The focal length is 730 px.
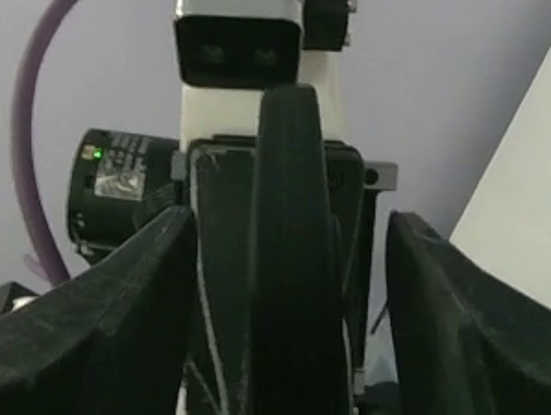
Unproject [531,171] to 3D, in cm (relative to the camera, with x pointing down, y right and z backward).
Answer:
(-3.7, 26.3, -73.6)

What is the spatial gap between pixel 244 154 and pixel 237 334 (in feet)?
0.190

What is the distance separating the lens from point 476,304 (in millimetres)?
94

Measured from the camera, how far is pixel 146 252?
0.115 metres

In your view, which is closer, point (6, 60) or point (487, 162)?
point (6, 60)

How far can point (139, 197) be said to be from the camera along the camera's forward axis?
334mm

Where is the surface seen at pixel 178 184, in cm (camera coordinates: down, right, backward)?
(-0.9, -3.5, -26.3)

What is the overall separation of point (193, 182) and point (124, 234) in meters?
0.107

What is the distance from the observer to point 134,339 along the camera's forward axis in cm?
9.8

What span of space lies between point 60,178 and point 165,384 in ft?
2.299

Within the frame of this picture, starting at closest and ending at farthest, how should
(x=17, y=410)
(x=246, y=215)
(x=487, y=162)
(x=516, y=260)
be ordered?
(x=17, y=410) < (x=246, y=215) < (x=516, y=260) < (x=487, y=162)

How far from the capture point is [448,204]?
0.877 m

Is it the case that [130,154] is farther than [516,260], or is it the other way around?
[516,260]

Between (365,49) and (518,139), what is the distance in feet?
0.633

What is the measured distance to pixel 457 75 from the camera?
2.664 ft

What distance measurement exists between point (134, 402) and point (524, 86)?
809mm

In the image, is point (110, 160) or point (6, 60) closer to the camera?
point (110, 160)

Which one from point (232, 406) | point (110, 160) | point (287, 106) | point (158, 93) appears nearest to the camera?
point (287, 106)

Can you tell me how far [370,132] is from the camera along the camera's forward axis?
2.706 ft

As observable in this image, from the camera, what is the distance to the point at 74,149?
77.6 cm

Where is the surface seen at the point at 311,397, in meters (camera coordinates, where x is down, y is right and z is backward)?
(0.028, 0.005, -0.110)

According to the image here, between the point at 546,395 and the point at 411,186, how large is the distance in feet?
2.676

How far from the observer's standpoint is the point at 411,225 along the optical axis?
132 millimetres
